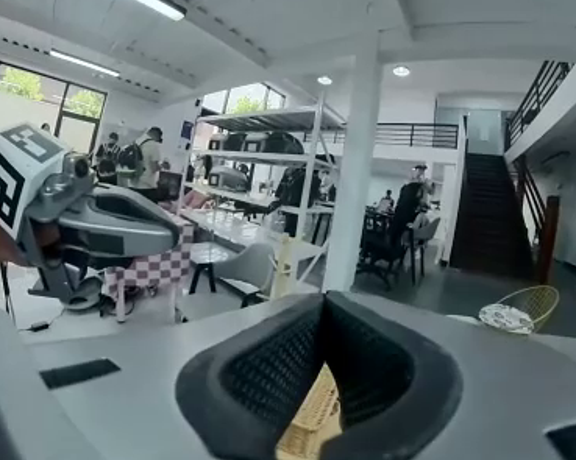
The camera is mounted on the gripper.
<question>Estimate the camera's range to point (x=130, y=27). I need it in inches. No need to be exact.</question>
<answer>84</answer>
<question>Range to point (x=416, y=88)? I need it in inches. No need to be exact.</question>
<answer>237</answer>
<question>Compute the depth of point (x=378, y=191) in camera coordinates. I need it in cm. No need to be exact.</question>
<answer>768</answer>
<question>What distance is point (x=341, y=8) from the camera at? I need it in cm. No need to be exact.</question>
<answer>151</answer>
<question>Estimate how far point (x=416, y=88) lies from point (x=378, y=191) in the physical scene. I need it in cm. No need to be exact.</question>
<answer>381</answer>
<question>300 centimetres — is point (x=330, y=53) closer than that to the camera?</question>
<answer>yes</answer>
